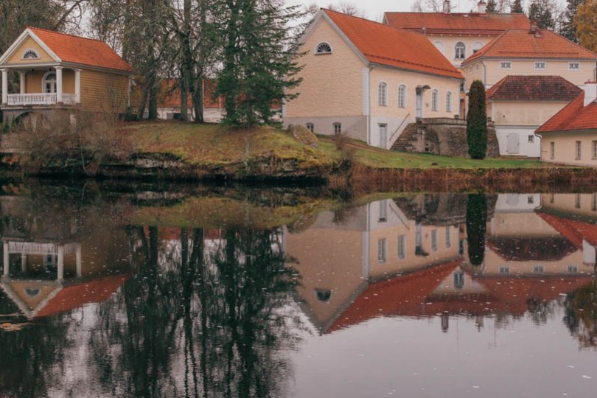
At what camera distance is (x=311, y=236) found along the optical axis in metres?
18.2

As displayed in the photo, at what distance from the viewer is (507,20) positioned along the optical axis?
6273 centimetres

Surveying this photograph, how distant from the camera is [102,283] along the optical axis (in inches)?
505

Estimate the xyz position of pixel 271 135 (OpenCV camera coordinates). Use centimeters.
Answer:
(-133, -313, 3673)

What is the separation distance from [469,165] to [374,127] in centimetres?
704

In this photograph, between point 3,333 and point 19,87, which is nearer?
point 3,333

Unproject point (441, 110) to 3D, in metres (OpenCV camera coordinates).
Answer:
(9.48, -5.90, 48.63)

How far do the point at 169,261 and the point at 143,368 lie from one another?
6.38 meters

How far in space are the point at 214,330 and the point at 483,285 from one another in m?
5.01

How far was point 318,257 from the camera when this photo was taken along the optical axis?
15286mm

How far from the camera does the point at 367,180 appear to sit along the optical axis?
113 feet

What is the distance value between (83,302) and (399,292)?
503cm

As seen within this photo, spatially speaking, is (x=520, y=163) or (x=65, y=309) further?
(x=520, y=163)

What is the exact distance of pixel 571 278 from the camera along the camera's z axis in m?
12.9

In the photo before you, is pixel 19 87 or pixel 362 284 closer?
pixel 362 284

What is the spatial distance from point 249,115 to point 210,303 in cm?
2646

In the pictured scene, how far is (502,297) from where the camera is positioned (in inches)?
461

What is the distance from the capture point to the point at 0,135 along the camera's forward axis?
4087 centimetres

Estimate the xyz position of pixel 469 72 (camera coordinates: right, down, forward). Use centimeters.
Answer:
(1280, -944, 5453)

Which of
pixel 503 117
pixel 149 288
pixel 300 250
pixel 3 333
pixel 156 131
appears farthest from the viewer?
pixel 503 117

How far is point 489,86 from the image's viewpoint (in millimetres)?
51090

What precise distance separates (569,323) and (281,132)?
1115 inches

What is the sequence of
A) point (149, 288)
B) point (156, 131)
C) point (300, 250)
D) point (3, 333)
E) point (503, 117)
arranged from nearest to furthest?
point (3, 333) < point (149, 288) < point (300, 250) < point (156, 131) < point (503, 117)
